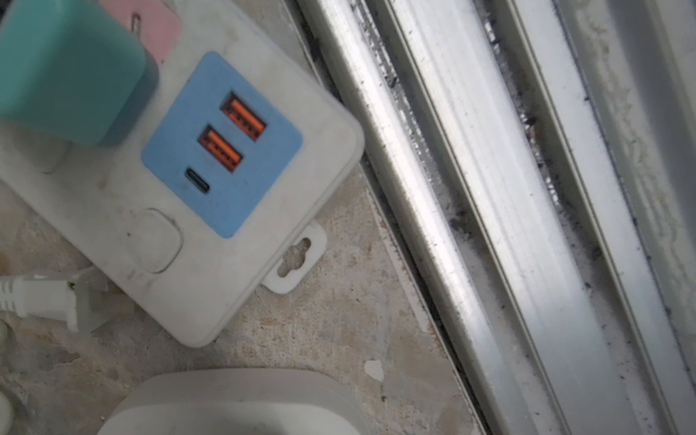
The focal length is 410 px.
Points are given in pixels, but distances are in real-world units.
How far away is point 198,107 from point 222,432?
8.5 centimetres

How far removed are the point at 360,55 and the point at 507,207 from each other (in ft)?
0.218

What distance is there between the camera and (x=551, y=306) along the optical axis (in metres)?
0.156

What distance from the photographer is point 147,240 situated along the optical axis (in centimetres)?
11.1

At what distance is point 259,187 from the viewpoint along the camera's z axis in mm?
115

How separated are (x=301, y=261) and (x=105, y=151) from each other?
7.1 centimetres

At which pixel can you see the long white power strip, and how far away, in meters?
(120,198), 0.110 meters

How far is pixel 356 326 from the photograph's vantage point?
0.493 feet

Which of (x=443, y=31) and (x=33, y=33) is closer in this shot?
(x=33, y=33)

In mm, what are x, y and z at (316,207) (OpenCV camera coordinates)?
(-10, -2, 118)

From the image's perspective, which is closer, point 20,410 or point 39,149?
point 39,149

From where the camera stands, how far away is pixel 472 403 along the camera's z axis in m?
0.160

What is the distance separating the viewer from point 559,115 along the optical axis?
0.153 meters

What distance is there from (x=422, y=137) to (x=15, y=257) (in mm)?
154

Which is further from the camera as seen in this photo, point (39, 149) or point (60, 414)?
point (60, 414)

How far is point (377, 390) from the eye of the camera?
15.2 centimetres

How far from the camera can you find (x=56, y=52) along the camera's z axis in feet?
0.223

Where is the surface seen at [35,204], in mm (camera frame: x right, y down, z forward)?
(-92, -5, 107)
